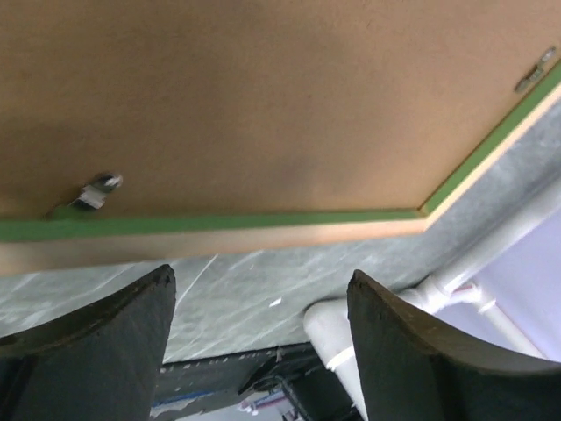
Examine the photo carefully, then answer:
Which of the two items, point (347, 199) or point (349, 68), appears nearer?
point (349, 68)

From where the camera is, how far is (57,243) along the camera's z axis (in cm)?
11.7

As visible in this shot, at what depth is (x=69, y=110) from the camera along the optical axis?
0.09 meters

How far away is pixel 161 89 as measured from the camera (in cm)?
10.1

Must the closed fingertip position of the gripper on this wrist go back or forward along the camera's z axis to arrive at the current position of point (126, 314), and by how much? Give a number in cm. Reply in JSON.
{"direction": "back", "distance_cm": 5.1}

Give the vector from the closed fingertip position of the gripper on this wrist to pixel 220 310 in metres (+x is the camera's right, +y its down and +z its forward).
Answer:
(-0.029, 0.044, 0.087)

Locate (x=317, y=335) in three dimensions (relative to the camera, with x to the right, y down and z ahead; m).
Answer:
(0.031, 0.103, 0.311)

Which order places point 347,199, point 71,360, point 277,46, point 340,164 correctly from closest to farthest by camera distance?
point 71,360
point 277,46
point 340,164
point 347,199

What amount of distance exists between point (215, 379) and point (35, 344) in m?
0.30

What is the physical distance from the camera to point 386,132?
172 millimetres

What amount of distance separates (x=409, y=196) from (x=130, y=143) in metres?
0.18

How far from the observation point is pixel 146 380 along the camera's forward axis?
115 mm

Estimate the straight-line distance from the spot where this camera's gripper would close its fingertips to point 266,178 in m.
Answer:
0.03

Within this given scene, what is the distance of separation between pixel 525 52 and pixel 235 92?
14.9 cm

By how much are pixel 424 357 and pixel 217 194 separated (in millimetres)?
100

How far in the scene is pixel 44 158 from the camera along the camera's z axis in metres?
0.10

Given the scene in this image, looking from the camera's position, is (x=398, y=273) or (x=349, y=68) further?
(x=398, y=273)

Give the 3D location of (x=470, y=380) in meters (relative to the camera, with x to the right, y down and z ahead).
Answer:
(0.027, 0.024, 0.053)

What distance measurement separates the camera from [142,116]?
104 millimetres

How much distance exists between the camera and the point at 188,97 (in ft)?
0.35

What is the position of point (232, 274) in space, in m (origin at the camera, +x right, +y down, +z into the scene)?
(-0.026, 0.035, 0.206)

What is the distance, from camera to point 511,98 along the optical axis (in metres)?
0.21

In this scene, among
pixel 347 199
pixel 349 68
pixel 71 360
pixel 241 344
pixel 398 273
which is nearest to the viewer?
pixel 71 360

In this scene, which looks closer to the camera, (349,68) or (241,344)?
(349,68)

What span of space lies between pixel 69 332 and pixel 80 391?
0.01 metres

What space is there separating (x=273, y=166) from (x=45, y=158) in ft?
0.26

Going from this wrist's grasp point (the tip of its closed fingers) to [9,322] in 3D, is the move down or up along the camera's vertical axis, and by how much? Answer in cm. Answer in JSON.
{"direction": "down", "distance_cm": 2.9}
